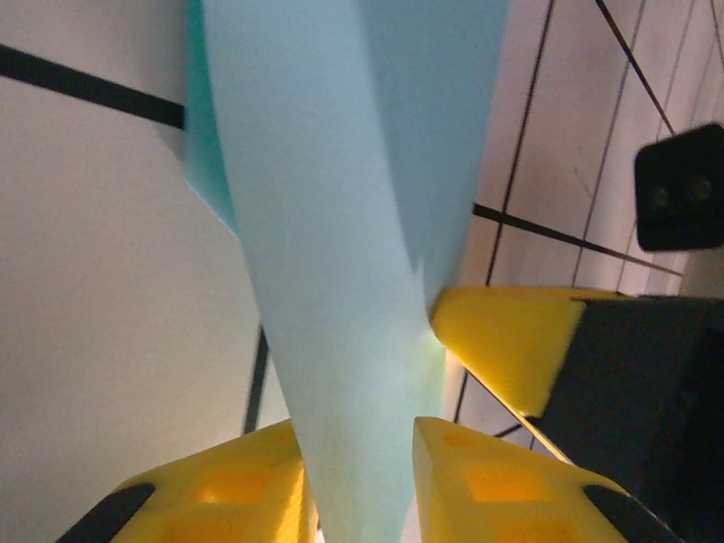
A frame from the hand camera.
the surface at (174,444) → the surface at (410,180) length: 3.4 inches
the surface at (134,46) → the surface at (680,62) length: 14.5 inches
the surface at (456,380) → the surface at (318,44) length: 5.0 inches
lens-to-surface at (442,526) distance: 2.5 inches
